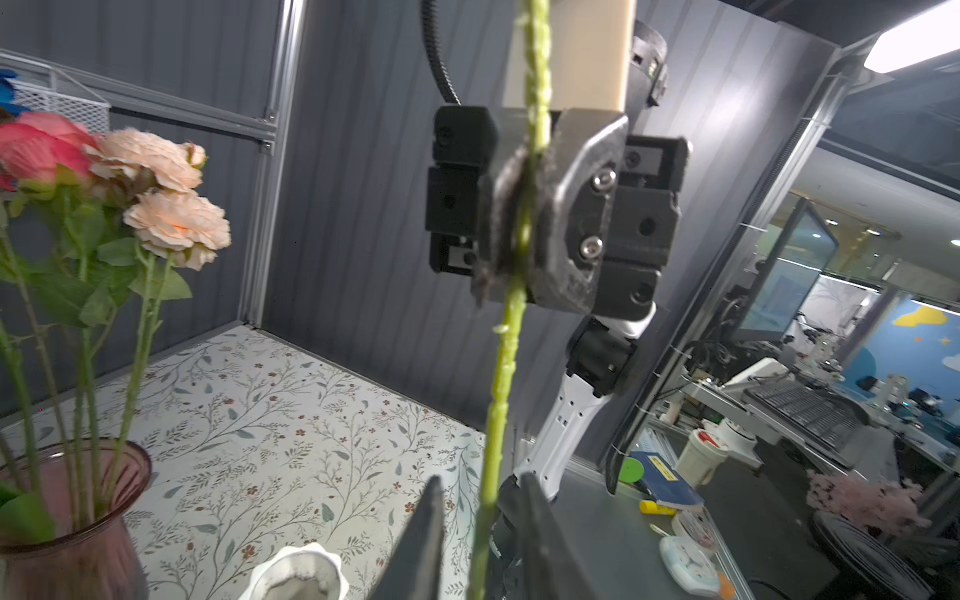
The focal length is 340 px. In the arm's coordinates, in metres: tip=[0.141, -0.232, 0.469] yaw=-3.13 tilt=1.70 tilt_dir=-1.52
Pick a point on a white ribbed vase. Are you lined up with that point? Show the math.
White ribbed vase: pixel (298, 573)
Going straight down, the gripper lands at: (477, 495)
Error right in the picture ≈ -0.075 m
Error up in the picture ≈ 0.117 m, after correcting for the viewing angle (in raw pixels, the point is below the landing spot)
Picture right, in the arm's axes = (cos(yaw), sin(yaw)) = (cos(-3.13), sin(-3.13)) = (-1.000, -0.012)
Picture up, in the arm's axes = (-sin(yaw), cos(yaw)) = (0.012, -1.000)
Move = error right · picture right + error up · picture up = -0.075 · (-1.000, -0.012) + 0.117 · (0.012, -1.000) = (0.076, -0.116) m
Target = tip + move = (0.141, -0.232) + (0.076, -0.116) = (0.217, -0.348) m
Length of the move = √(0.076² + (-0.116)²) = 0.139 m
Lined up (within 0.02 m)? 0.139 ≥ 0.02, so no
